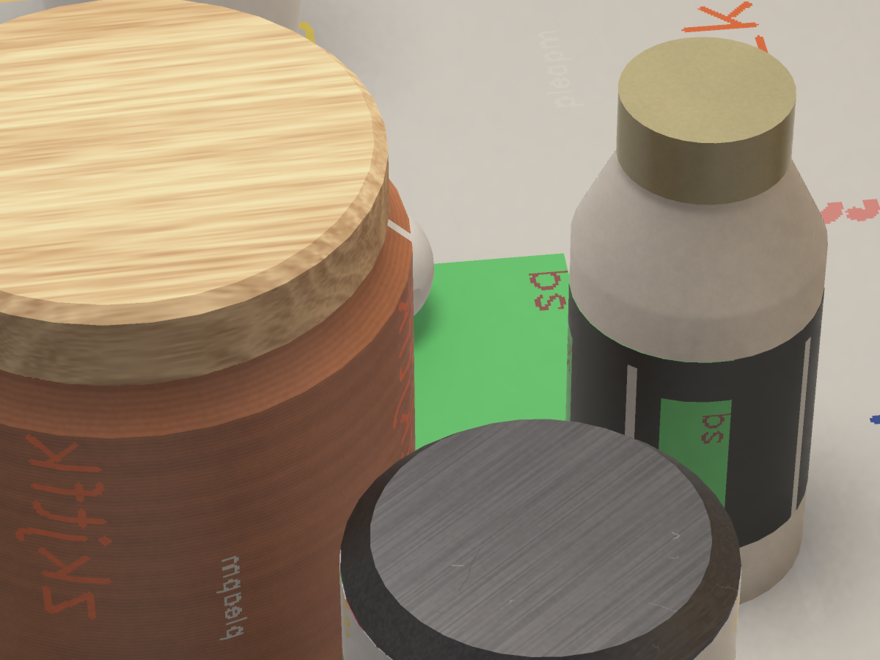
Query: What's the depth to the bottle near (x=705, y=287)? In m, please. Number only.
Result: 0.578
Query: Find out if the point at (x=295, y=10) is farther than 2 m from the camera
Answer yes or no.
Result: no
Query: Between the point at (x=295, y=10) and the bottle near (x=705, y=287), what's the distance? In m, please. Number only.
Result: 0.163
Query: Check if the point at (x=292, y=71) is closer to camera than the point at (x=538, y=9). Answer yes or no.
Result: yes
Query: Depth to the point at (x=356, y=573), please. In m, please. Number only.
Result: 0.447
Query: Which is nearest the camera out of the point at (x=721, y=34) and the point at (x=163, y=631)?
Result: point at (x=163, y=631)
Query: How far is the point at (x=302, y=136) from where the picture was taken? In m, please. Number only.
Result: 0.499
